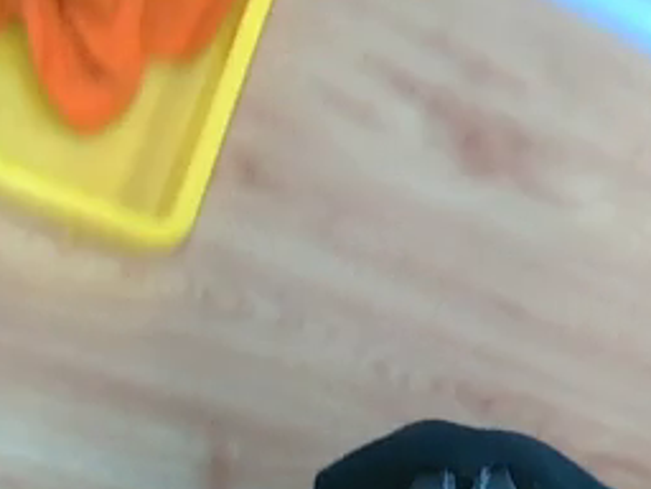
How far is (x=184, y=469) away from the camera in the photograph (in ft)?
1.714

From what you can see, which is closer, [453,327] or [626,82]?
[453,327]

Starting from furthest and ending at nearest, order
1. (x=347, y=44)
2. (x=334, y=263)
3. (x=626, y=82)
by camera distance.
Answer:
1. (x=626, y=82)
2. (x=347, y=44)
3. (x=334, y=263)

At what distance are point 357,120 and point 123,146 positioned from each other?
0.149 m

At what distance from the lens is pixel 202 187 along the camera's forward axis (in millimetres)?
519

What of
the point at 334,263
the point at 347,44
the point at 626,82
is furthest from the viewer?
the point at 626,82

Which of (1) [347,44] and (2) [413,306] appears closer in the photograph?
(2) [413,306]

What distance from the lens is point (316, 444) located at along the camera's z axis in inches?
21.77

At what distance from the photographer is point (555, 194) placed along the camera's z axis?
0.680 meters

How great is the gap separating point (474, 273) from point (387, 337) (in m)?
0.079

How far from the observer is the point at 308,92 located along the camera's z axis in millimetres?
638

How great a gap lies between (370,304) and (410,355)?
1.54 inches

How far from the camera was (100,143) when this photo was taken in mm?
572

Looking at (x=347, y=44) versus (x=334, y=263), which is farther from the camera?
(x=347, y=44)

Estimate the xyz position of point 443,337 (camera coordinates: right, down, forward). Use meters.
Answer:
(0.073, 0.057, 0.606)

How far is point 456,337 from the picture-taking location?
0.609 m

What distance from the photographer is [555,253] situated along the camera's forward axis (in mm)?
661

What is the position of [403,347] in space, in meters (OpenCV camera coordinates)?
(0.047, 0.062, 0.594)

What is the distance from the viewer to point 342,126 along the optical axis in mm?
638

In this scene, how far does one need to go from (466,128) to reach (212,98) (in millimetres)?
202

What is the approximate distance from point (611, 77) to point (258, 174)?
0.302 meters

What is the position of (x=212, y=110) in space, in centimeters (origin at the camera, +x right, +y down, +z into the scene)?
(-5.6, -6.8, 53.7)

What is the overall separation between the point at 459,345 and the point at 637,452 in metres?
0.143
